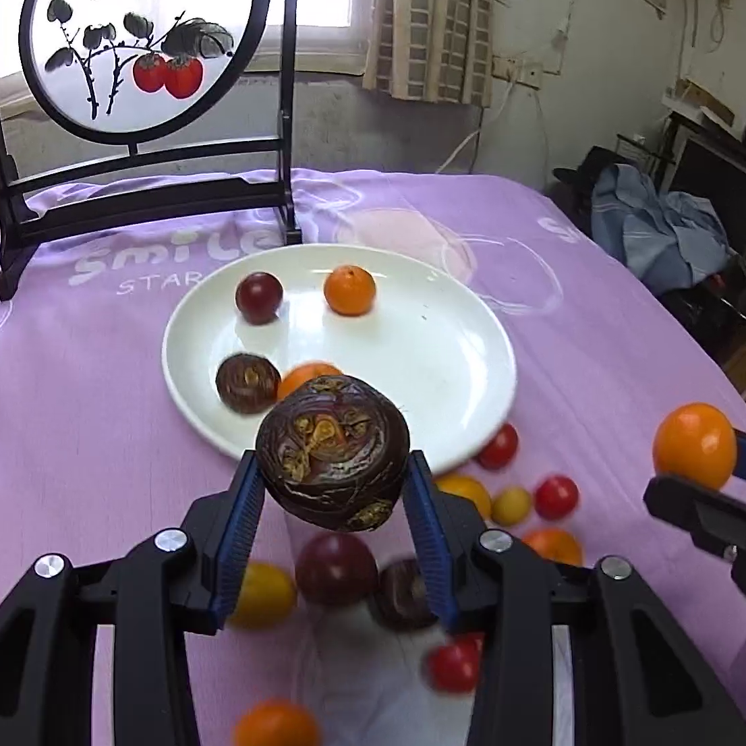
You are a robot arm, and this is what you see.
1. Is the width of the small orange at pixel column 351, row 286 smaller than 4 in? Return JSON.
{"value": true}
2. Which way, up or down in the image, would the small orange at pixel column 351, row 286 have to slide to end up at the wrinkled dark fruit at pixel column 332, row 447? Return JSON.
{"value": "down"}
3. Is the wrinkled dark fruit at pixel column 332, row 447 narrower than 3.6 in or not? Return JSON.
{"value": true}
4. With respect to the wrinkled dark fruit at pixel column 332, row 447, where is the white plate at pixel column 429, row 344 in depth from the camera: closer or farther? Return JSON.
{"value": "farther"}
